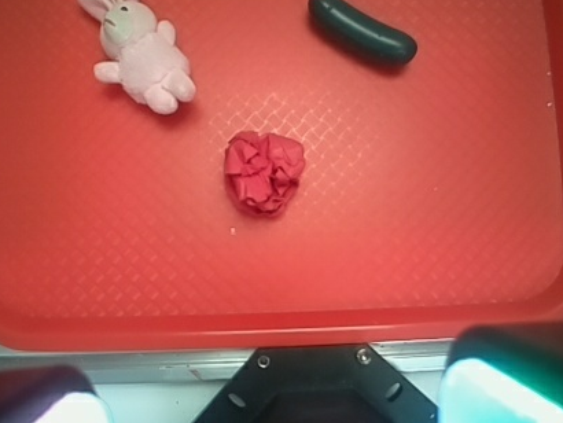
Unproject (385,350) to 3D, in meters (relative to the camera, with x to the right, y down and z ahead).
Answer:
(0.064, 0.086, 0.276)

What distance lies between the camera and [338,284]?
0.278 m

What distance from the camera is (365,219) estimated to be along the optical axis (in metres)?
0.282

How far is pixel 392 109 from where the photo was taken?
0.951 ft

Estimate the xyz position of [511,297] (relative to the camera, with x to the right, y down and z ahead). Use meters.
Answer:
(0.146, 0.054, 0.281)

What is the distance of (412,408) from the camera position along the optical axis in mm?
252

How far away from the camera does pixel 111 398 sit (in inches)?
10.65

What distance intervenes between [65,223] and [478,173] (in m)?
0.262

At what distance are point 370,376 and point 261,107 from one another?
0.576 feet

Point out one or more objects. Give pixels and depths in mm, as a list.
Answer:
- red tray [276, 309]: 276 mm

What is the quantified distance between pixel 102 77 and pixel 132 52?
2.4cm

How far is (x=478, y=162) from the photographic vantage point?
288 millimetres

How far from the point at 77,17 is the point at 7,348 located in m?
0.213

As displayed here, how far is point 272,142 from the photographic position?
252 mm

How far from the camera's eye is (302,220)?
11.07 inches
